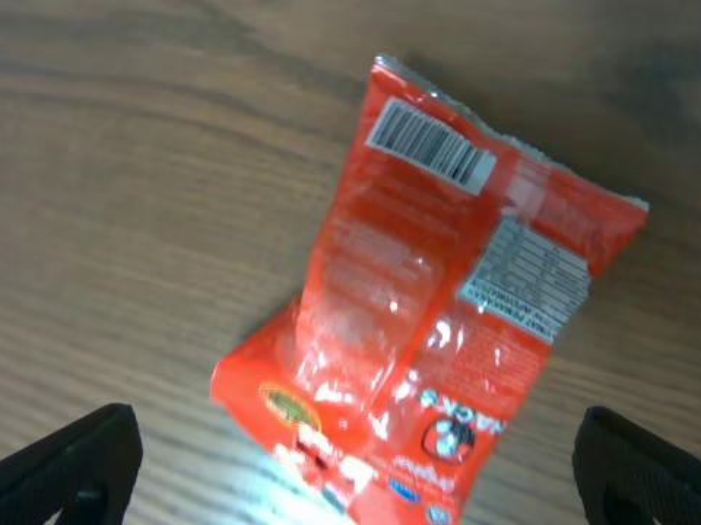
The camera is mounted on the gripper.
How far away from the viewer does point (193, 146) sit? 22.3 centimetres
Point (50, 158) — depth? 23.8 centimetres
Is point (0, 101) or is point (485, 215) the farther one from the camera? Point (0, 101)
